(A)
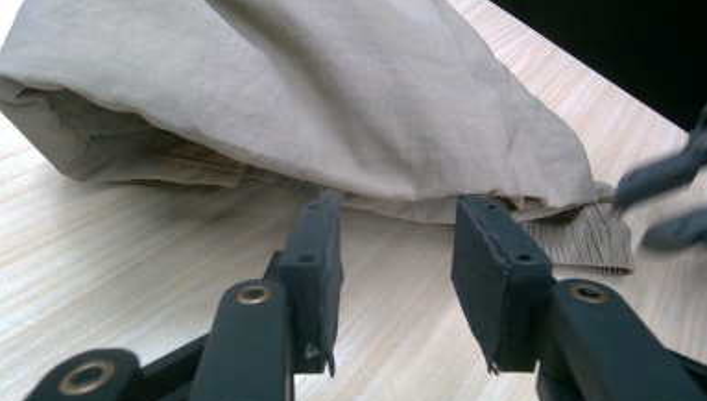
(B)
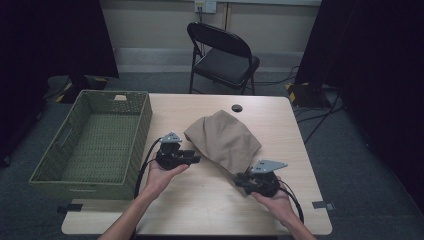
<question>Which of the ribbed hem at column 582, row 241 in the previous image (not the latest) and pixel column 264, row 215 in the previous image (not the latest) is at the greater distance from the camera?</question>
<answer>The ribbed hem at column 582, row 241 in the previous image (not the latest)</answer>
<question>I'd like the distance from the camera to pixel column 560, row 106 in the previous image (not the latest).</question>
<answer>35 cm</answer>
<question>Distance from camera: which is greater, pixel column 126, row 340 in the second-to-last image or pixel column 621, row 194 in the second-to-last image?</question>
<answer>Pixel column 621, row 194 in the second-to-last image</answer>
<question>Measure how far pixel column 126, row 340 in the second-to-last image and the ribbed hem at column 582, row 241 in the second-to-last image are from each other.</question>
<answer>25 cm</answer>
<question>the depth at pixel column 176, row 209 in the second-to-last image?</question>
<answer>19 cm</answer>
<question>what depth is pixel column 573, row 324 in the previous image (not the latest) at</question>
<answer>6 cm</answer>
